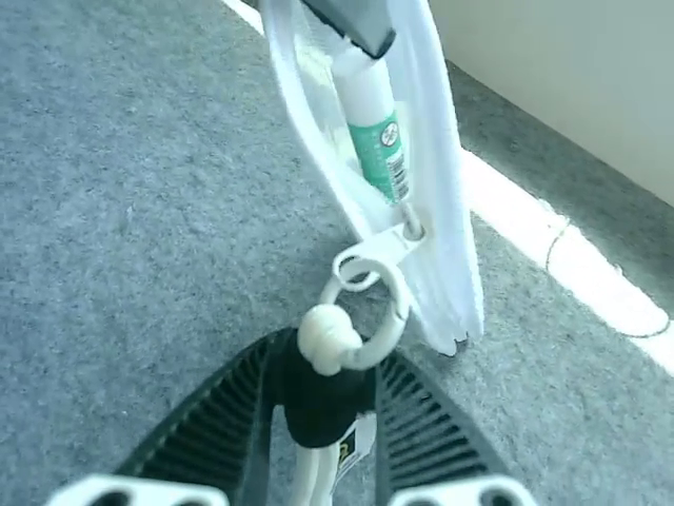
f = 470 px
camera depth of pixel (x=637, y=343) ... 319 mm
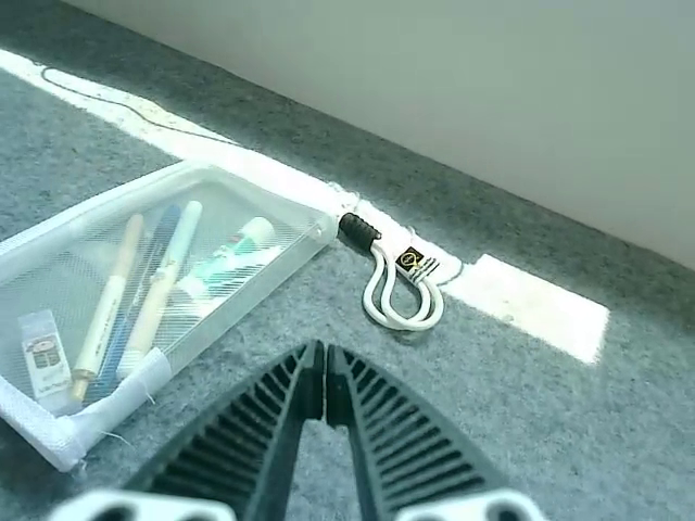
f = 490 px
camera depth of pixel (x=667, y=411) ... 315 mm
